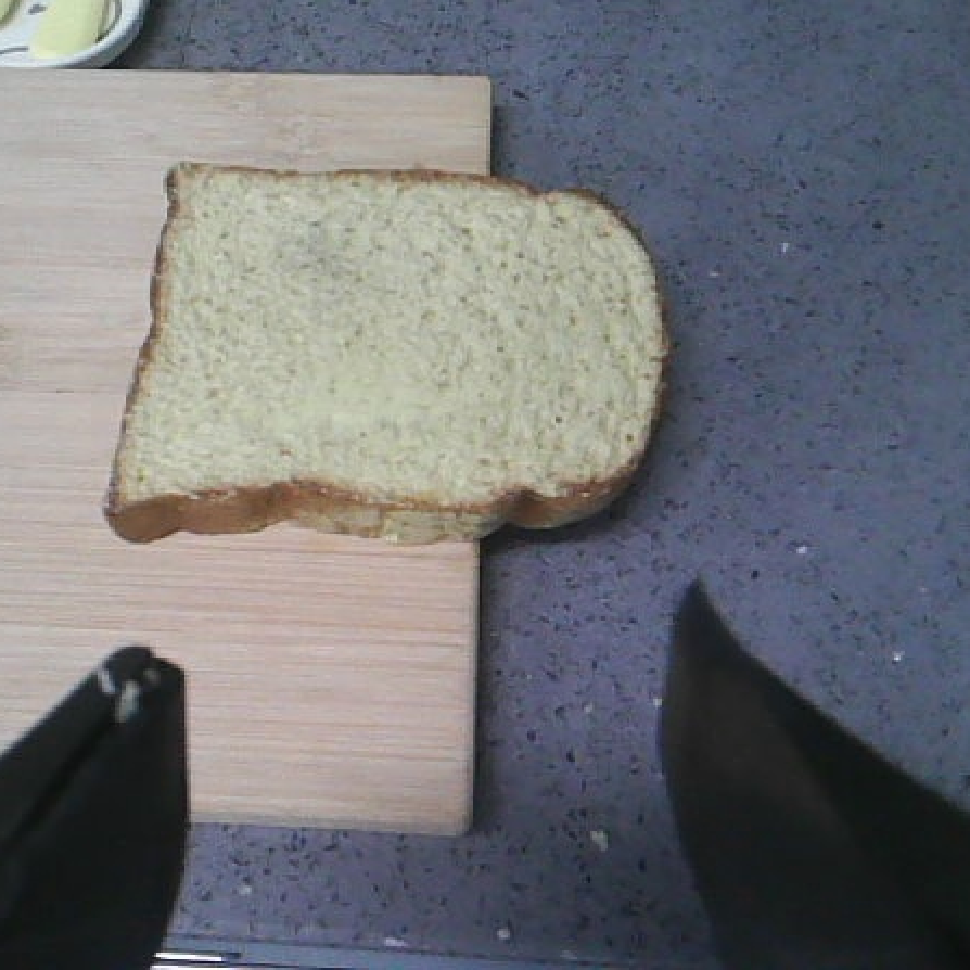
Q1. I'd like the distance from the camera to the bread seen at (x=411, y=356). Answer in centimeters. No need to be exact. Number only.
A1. 28

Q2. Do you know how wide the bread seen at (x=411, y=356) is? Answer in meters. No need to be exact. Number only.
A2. 0.14

